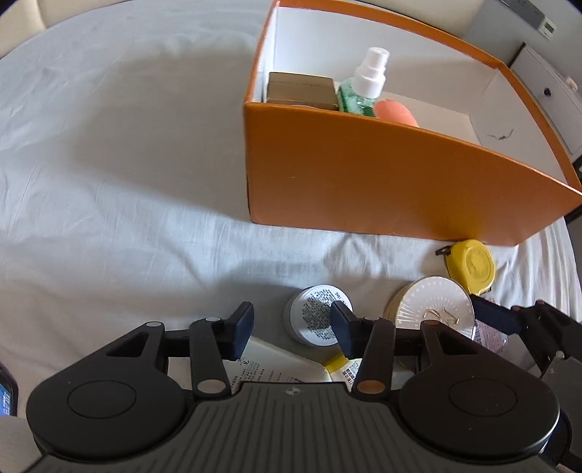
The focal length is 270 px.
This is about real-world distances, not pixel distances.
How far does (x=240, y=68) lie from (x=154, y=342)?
331mm

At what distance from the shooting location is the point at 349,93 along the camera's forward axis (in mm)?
182

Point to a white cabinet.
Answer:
(549,80)

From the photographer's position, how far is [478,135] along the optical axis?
292mm

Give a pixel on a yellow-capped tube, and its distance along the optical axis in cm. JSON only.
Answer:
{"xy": [342, 366], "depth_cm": 16.4}

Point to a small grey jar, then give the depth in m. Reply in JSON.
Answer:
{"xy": [316, 314], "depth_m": 0.161}

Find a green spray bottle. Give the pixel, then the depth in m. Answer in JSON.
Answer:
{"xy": [359, 95], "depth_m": 0.175}

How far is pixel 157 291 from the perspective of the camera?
7.05 inches

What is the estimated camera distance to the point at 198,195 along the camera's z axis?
0.699ft

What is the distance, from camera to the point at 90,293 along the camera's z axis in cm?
16.9

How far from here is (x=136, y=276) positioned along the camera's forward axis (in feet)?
0.59

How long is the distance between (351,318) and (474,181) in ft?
0.38

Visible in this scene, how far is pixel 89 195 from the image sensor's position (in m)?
0.20

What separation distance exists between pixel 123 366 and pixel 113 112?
1.014 feet

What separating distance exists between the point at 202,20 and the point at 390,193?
483 millimetres

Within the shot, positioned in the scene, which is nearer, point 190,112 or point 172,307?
point 172,307

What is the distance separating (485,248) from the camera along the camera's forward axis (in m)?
0.21

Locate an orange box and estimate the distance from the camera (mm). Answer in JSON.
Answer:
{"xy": [382, 174], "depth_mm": 145}

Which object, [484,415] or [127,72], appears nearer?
[484,415]

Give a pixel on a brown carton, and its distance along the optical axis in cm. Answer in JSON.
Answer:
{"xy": [299, 89], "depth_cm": 19.6}

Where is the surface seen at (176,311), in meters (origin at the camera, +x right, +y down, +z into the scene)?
(-0.082, 0.049, 0.176)

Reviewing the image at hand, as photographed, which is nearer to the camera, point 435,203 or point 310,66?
point 435,203

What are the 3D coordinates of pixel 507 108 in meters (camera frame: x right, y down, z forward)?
(0.264, -0.164, 0.224)
